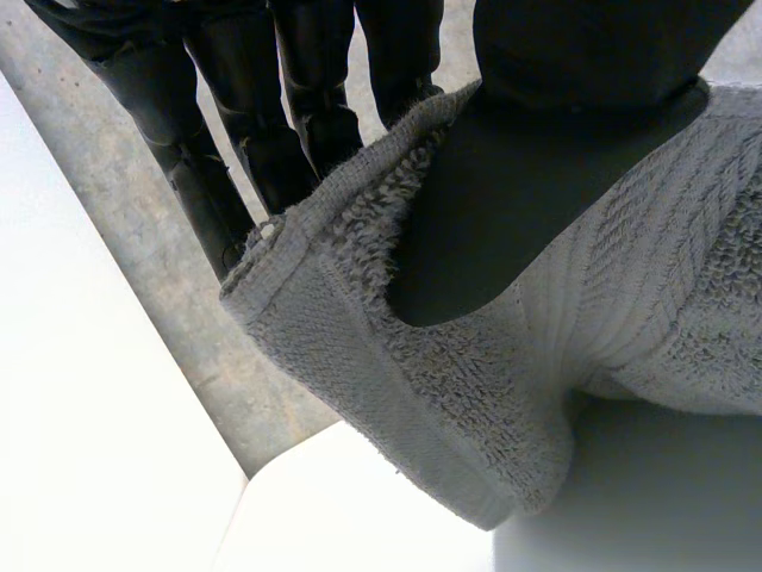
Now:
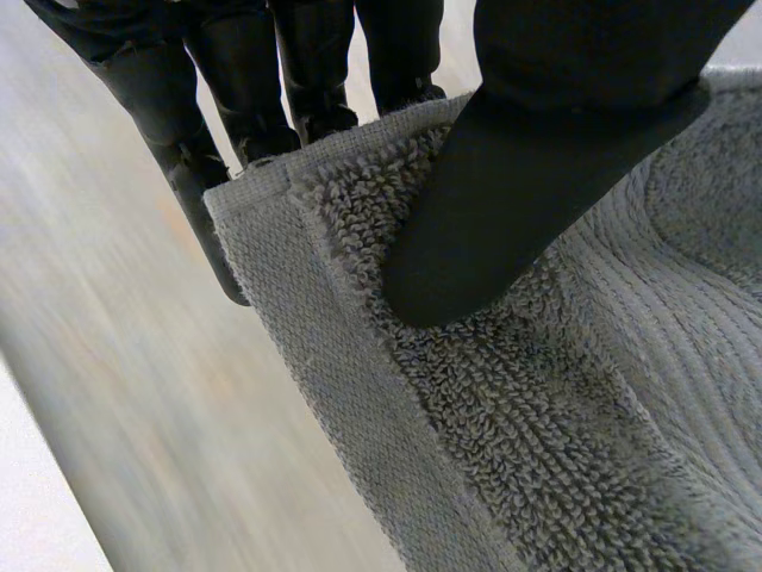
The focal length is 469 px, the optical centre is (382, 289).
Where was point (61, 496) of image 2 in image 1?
[71, 202]
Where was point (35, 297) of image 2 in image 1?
[29, 38]
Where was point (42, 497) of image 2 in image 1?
[57, 196]
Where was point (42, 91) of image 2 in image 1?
out of view
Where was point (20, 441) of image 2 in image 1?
[35, 153]
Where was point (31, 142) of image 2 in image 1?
out of view
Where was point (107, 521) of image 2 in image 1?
[109, 231]
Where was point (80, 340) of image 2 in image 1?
[75, 82]
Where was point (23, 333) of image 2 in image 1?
[23, 70]
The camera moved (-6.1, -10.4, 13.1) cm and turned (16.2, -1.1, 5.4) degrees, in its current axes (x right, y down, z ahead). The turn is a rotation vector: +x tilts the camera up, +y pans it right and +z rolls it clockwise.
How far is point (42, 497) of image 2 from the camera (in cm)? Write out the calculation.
Match in image 1: (57, 196)
Lens distortion: small
Without the rotation = (57, 196) rotated by (-16.2, 1.1, -5.4) degrees = (71, 360)
Shift in y = 360 - 497 = -137 px
Pixels from centre = 360 - 289 = 71 px
Depth = (focal length * move down - pixels from centre * move ahead) / shift = (469 * (-10.4) - 71 * 13.1) / (-137) = (-4877.6 - 930.1) / (-137) = -5807.7 / (-137) = 42.4 cm
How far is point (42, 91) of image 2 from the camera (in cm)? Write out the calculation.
Match in image 1: out of view, so can't triangulate
Depth by eye ~ 55.7 cm
